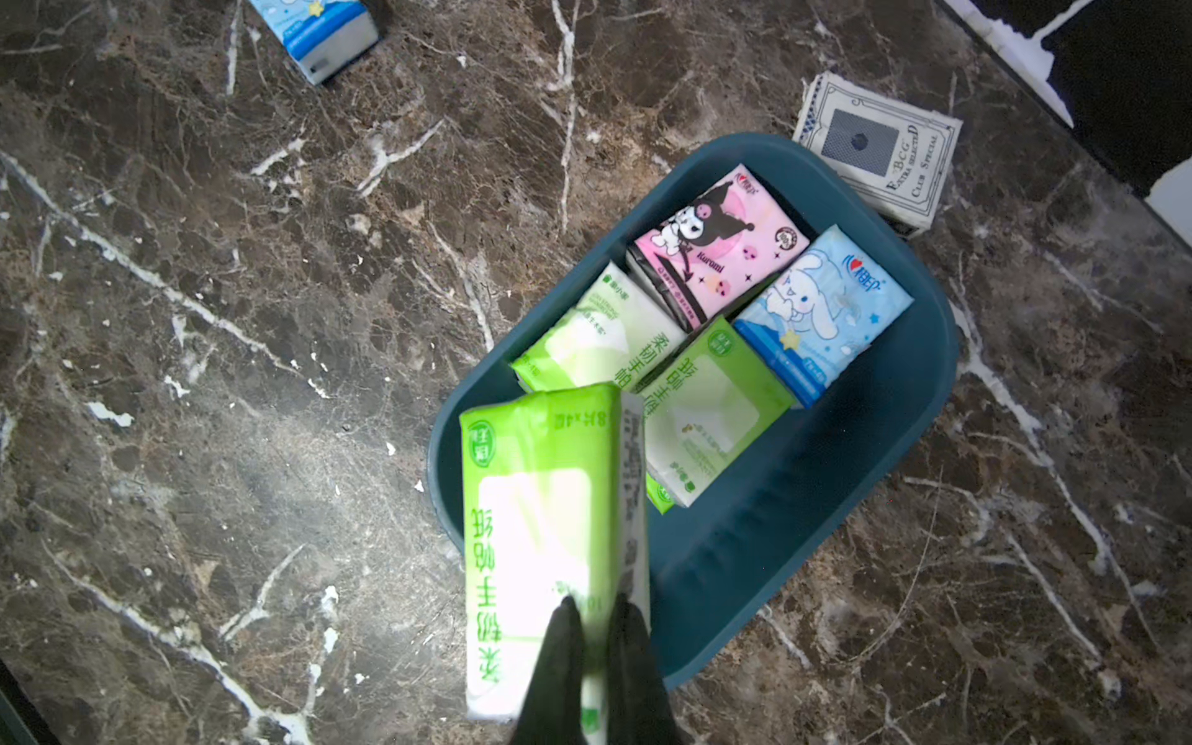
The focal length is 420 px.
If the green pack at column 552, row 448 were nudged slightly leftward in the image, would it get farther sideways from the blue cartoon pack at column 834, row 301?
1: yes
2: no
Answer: 1: yes
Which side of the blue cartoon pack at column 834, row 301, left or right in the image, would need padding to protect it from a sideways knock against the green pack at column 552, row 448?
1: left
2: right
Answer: 1: left
